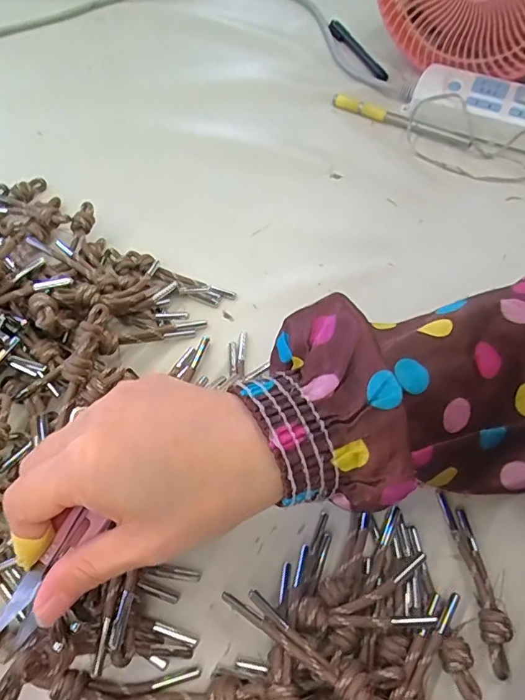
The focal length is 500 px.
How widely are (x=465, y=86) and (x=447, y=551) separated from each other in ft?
1.513

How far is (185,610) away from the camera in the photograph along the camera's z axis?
270mm

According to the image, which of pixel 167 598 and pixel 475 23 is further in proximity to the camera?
pixel 475 23

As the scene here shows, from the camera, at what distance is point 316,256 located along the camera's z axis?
41.6 cm

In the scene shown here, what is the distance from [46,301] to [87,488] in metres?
0.174

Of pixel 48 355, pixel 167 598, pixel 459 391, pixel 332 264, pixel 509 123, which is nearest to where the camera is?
pixel 459 391

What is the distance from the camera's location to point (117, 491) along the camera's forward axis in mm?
182

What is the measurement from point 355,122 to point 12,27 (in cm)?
45.9

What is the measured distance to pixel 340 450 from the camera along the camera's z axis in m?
0.199

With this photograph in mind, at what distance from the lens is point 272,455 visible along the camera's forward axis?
0.191 metres

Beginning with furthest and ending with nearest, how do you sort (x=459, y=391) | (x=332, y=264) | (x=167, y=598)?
(x=332, y=264) → (x=167, y=598) → (x=459, y=391)

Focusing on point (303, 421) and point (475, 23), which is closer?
point (303, 421)

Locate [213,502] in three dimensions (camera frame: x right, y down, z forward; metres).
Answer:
(-0.018, 0.058, 0.188)

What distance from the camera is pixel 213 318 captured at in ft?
1.243

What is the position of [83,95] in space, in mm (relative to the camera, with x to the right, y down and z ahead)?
(-195, -277, 540)

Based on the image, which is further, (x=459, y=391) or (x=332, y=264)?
(x=332, y=264)

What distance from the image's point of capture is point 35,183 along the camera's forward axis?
44.5cm

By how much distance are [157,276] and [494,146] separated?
0.356 m

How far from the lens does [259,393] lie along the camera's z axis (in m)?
0.209

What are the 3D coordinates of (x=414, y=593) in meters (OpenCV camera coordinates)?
(0.083, 0.134, 0.273)

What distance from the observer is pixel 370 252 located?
42.3 centimetres

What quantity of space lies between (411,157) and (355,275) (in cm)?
16.9

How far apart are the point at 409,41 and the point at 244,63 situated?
0.195 metres
